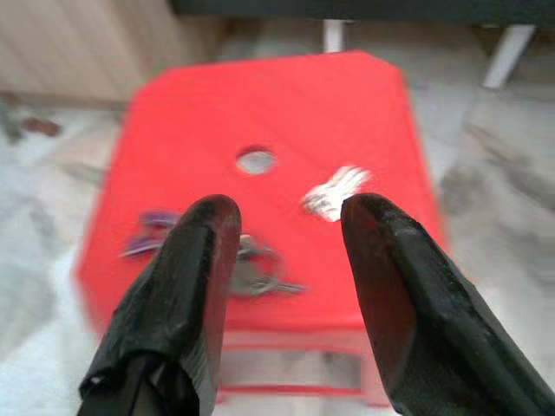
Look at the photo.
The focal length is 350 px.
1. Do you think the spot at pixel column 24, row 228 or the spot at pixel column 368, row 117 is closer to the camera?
spot at pixel column 368, row 117
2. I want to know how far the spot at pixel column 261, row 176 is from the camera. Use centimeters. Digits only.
26.9
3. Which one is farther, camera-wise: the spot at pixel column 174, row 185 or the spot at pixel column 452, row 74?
spot at pixel column 452, row 74
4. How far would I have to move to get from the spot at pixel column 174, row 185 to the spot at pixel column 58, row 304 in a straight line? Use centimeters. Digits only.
62.6
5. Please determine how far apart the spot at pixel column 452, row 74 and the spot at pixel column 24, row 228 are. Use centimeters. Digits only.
114.4
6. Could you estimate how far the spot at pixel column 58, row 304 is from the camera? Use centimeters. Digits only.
72.2
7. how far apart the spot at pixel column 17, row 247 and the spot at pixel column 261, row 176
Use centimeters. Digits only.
80.8
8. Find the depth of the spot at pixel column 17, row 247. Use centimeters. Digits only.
80.5
